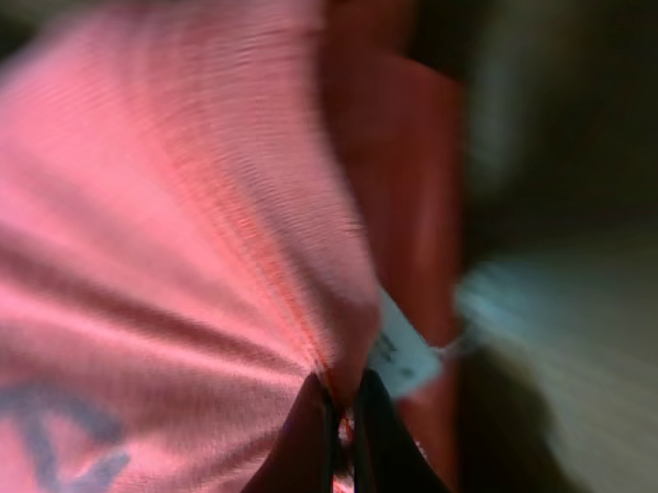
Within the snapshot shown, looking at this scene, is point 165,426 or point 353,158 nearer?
point 353,158

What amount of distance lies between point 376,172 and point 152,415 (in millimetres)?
99

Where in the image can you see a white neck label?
(405,349)

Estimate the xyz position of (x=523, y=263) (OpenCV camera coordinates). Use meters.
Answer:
(0.043, 0.004, 0.098)

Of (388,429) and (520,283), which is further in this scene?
(520,283)

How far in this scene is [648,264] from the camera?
9.0 cm

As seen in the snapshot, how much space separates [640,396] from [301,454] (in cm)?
8.6

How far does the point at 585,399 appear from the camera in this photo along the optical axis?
108mm

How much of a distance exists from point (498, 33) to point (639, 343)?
73 millimetres

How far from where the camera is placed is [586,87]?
0.264ft

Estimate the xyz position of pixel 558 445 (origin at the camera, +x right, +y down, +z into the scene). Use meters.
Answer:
(0.060, 0.052, 0.116)

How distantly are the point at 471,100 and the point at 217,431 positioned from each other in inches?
4.32

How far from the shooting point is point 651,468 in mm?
110

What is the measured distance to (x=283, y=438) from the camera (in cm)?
6.7

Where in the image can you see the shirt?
(151,231)

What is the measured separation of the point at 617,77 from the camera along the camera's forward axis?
0.256ft

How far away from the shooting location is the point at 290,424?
2.79 inches

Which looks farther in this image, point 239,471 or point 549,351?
point 239,471

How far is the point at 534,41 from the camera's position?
8.0cm
